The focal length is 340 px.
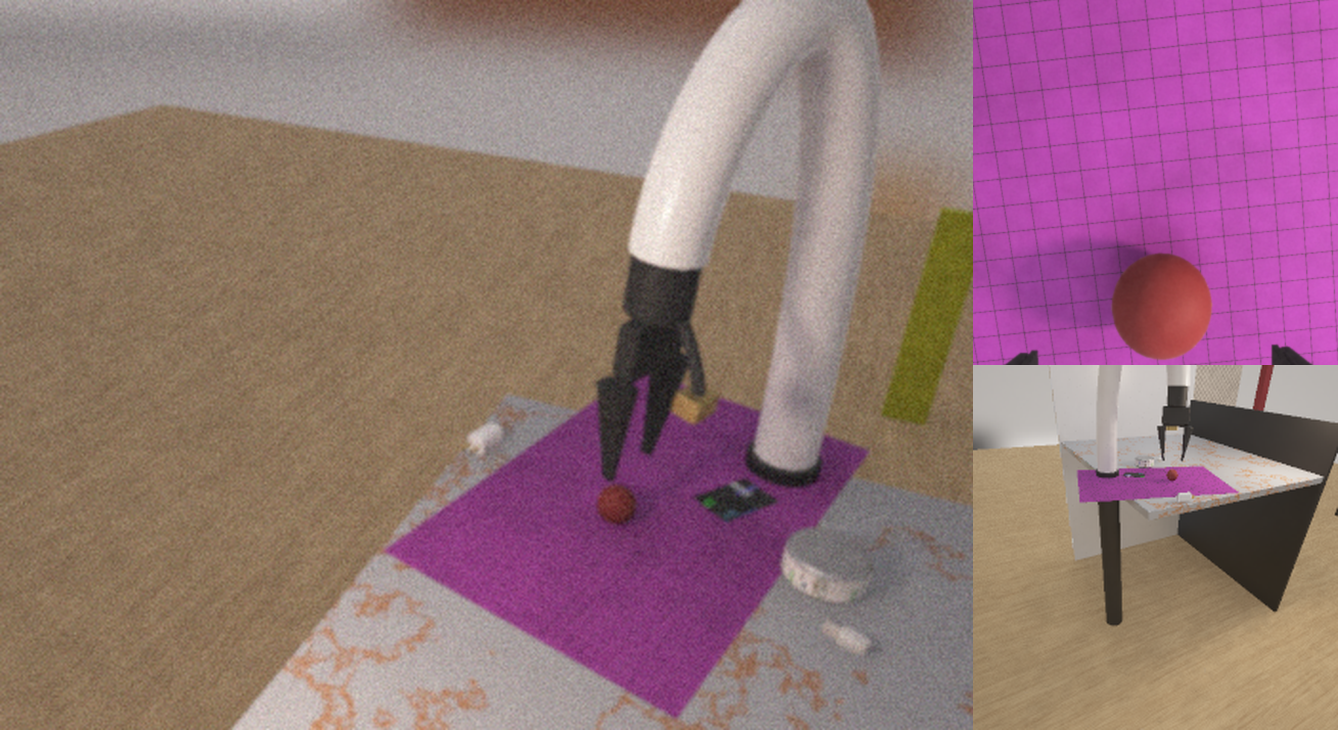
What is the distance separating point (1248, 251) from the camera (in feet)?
0.56

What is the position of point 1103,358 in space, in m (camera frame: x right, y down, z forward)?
(-0.027, 0.091, 0.179)

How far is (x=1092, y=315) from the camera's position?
0.18m

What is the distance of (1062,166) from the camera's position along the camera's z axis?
16.9 centimetres

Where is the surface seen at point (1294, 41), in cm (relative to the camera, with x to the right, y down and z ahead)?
(6.5, -6.6, 16.0)

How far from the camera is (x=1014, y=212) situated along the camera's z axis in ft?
0.56

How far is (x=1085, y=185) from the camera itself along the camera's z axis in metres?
0.17

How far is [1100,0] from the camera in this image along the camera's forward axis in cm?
16.0

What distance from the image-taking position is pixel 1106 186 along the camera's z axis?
170 mm

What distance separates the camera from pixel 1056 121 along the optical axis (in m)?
0.17

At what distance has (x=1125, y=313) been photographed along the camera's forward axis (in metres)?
0.14

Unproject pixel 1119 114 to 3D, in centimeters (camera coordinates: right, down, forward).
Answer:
(-1.7, -3.3, 16.6)

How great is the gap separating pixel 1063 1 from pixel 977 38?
44 mm
